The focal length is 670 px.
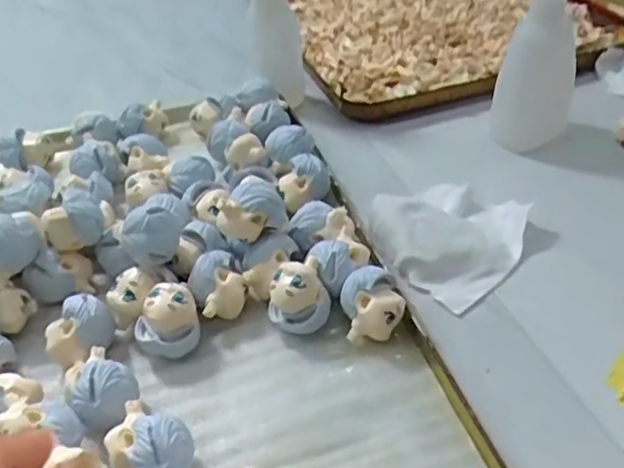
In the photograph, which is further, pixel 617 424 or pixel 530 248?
pixel 530 248

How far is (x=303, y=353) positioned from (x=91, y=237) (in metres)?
0.10

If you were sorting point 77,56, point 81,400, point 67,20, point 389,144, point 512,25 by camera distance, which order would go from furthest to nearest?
1. point 67,20
2. point 77,56
3. point 512,25
4. point 389,144
5. point 81,400

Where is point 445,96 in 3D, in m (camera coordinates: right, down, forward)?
(0.078, -0.081, 0.388)

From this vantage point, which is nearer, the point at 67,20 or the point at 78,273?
the point at 78,273

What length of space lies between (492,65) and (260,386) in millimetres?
257

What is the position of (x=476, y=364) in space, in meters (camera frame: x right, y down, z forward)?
(0.062, 0.049, 0.252)

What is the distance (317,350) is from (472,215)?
0.347ft

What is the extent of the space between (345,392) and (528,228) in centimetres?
12.4

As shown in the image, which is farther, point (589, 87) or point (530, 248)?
point (589, 87)

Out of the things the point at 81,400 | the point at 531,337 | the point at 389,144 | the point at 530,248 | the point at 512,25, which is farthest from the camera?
the point at 512,25

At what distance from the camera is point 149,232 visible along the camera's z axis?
0.861ft

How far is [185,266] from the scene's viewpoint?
281mm

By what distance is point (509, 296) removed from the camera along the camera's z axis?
0.28 m

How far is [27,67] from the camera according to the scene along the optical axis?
1.624ft

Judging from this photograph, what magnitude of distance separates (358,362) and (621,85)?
0.844ft

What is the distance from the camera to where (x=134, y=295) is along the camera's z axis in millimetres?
261

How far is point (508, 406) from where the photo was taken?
238 mm

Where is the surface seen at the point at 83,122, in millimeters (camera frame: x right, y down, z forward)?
(-123, -60, 359)

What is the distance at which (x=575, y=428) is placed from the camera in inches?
9.05

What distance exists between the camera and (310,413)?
0.23 meters

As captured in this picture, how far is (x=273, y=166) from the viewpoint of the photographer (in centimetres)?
33.6

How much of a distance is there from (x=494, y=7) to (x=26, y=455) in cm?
40.8
